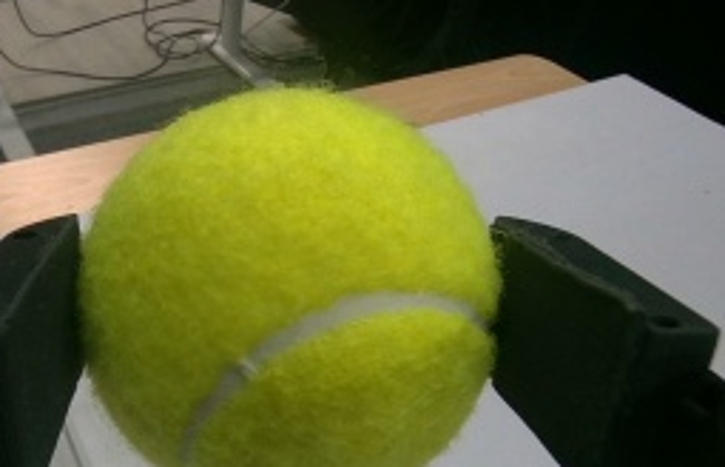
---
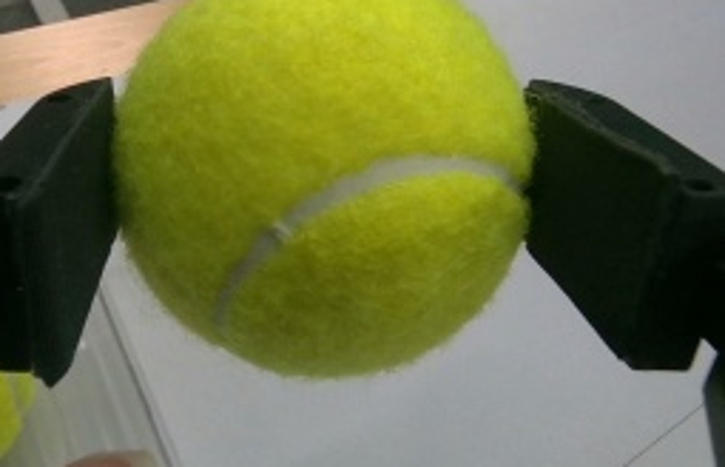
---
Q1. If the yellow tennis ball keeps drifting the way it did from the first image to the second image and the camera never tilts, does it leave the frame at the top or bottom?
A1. top

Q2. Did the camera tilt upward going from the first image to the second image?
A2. no

